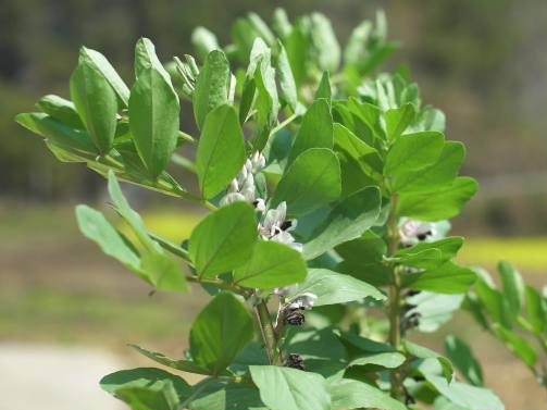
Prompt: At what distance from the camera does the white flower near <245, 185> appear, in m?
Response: 0.625 m.

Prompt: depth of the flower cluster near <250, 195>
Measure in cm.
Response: 62.4 cm.

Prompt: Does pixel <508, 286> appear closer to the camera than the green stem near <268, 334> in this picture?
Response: No.

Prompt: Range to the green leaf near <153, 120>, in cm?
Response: 58.3 cm.

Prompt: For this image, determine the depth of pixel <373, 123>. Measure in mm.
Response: 684 mm.

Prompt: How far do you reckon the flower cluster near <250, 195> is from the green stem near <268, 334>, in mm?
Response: 70 mm.

